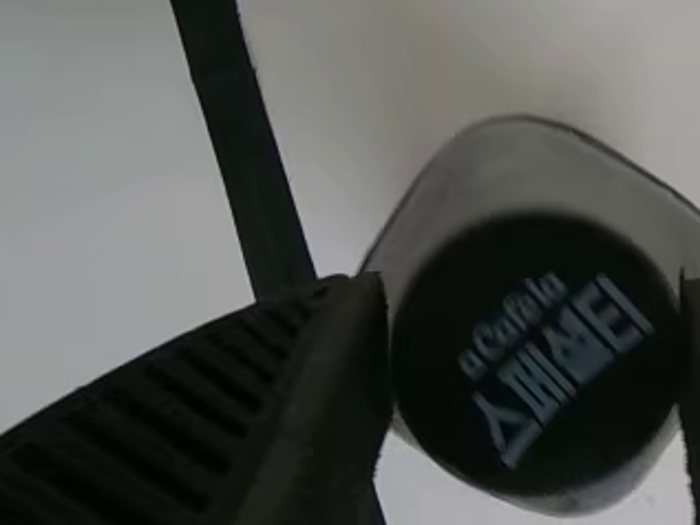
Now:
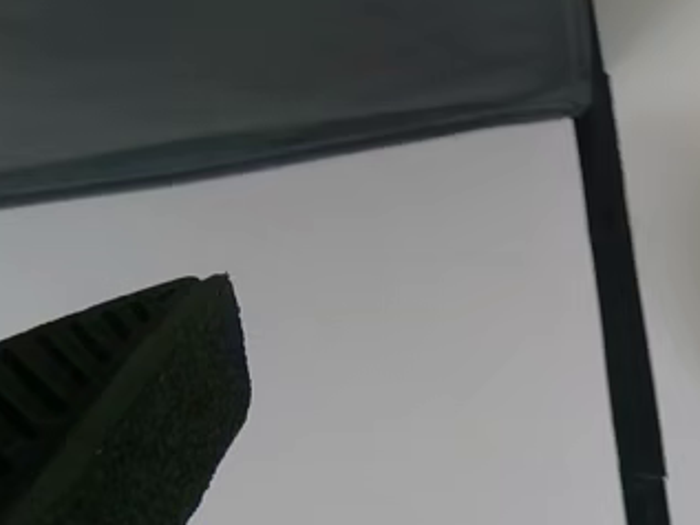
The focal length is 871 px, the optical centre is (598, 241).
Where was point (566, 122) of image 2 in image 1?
out of view
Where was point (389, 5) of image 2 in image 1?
out of view
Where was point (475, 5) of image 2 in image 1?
out of view
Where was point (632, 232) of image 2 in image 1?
[253, 75]
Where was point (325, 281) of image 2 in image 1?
out of view
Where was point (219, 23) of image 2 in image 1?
out of view
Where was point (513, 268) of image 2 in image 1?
[90, 147]
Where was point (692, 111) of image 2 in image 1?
out of view
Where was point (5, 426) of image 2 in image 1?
on the gripper
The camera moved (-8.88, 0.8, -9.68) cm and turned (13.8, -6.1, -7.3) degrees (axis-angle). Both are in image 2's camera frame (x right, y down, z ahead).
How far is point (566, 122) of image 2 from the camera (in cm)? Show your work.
In image 1: out of view, so can't triangulate
Depth ≈ 39.0 cm
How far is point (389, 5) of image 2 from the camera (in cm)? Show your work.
In image 1: out of view, so can't triangulate
Depth ≈ 26.7 cm
